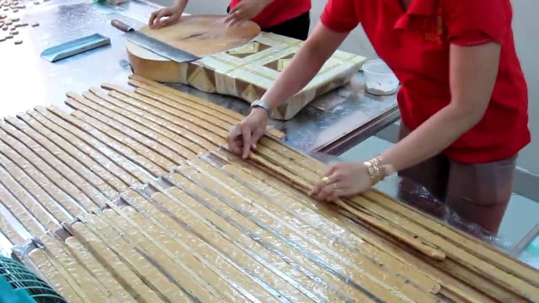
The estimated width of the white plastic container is 0.5 feet.
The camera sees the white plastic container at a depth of 8.6 feet.
